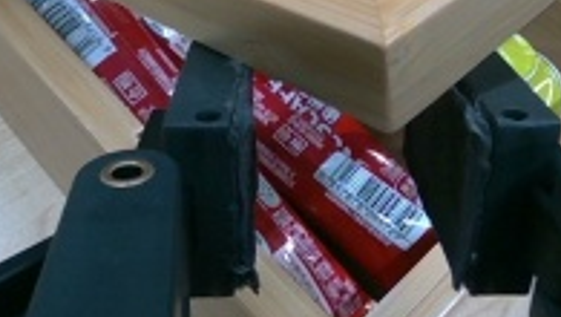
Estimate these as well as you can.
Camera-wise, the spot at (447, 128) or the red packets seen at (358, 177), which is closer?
The spot at (447, 128)
